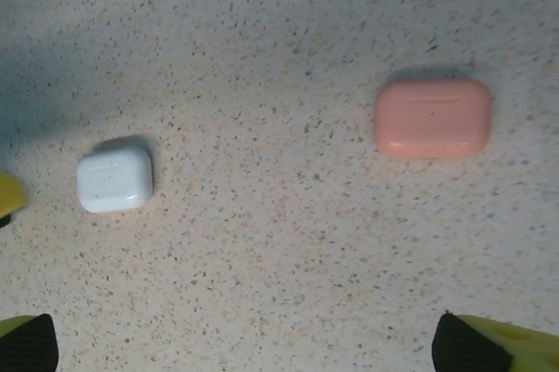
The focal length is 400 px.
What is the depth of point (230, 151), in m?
0.271
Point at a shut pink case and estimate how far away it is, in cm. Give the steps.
Pixel: (433, 116)
Opposite edges: (433, 79), (433, 158)
Apparent size = 158 - 79 = 79 px
True size: about 4.3 cm
Distance = focal length * true size / apparent size = 400 * 4.3 / 79 = 21.8 cm
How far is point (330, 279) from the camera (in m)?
0.245
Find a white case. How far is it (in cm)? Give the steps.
Pixel: (113, 179)
Opposite edges: (77, 182), (151, 175)
Apparent size = sqrt((151 - 77)^2 + (182 - 175)^2) = 74 px
True size: about 5.6 cm
Distance = focal length * true size / apparent size = 400 * 5.6 / 74 = 30.3 cm
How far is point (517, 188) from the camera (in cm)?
21.5
